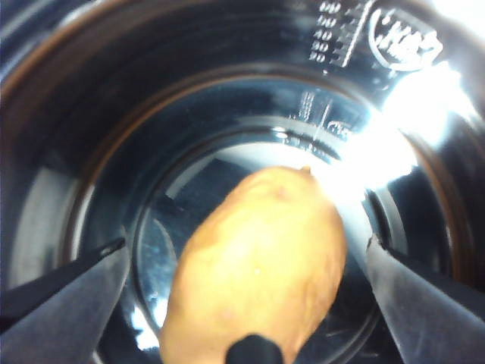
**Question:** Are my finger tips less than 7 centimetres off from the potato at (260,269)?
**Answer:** Yes.

